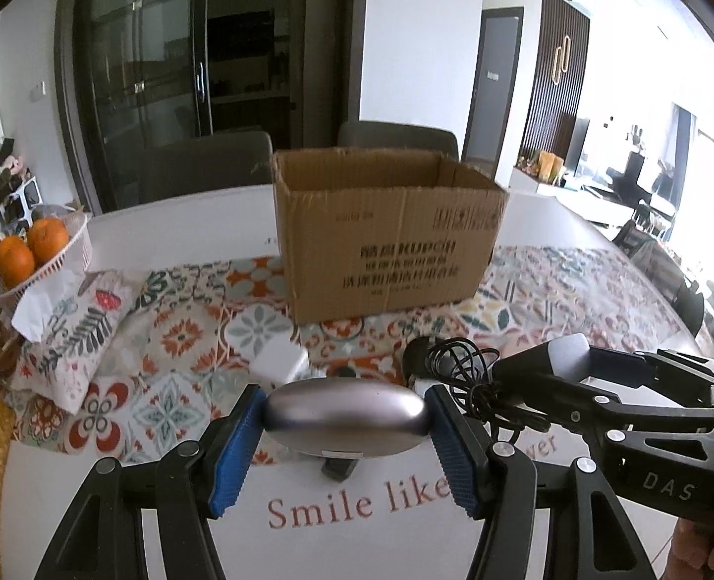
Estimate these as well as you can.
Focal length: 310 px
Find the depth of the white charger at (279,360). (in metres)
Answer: 0.26m.
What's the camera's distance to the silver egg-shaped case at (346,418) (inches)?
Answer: 4in.
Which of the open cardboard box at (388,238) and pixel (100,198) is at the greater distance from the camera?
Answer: Pixel (100,198).
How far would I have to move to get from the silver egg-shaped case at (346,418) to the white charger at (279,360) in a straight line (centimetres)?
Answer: 18cm.
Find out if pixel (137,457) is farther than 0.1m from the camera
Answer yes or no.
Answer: Yes.
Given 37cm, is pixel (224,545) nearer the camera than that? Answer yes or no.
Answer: Yes.
